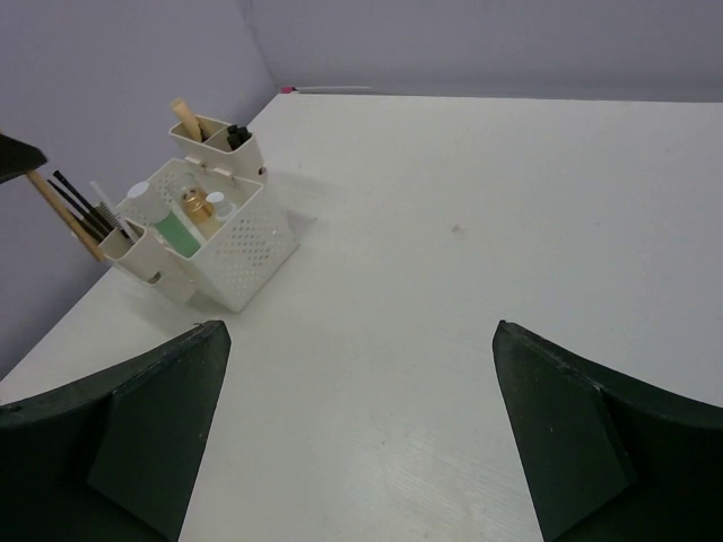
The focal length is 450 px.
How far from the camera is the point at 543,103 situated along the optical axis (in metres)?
0.597

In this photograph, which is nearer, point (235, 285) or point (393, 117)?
point (235, 285)

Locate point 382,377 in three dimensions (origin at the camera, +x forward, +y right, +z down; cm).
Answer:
(41.3, 2.3, 10.0)

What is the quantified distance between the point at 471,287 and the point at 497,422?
139mm

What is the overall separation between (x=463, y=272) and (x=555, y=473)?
36.8 cm

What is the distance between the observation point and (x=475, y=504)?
324mm

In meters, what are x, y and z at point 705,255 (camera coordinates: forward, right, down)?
(0.391, 0.309, -0.012)

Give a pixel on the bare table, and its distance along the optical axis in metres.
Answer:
(452, 226), 0.507 metres

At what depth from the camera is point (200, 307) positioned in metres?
0.547

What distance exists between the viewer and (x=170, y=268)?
46.9 centimetres

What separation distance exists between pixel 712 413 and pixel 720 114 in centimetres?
57.7

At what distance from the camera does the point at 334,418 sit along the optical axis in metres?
0.401

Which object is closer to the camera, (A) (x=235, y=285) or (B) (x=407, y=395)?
(B) (x=407, y=395)

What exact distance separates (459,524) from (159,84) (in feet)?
2.355

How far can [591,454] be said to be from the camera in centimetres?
8.4

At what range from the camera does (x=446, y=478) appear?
34.1 cm

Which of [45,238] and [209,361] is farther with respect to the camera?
[45,238]

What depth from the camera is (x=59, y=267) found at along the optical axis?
0.636 m
